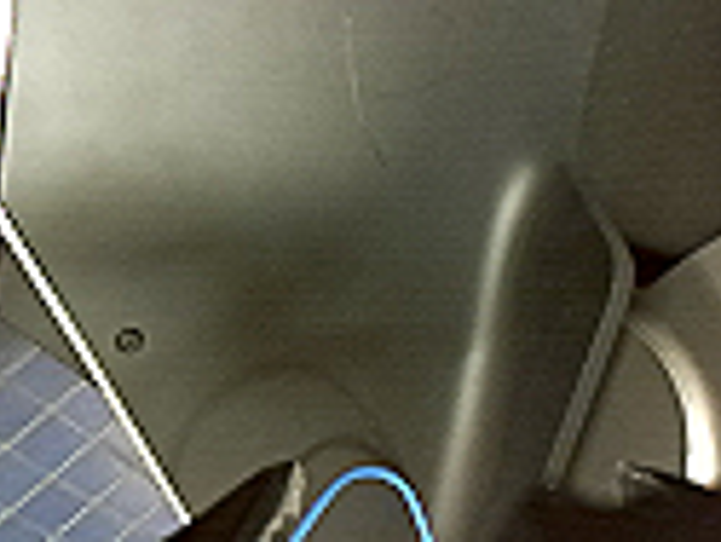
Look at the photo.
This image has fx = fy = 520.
the point at column 562, row 77 depth beyond the point at column 152, row 193 - 5 cm
true distance the grey panel @ column 279, row 216 to the point at column 447, row 112 - 8 cm
depth at the grey panel @ column 279, row 216 - 19 cm
est. distance the point at column 273, row 446 to the point at column 152, row 193 - 11 cm
camera-to-point at column 193, row 394 distance - 19 cm
the point at column 343, row 406 depth estimate - 22 cm
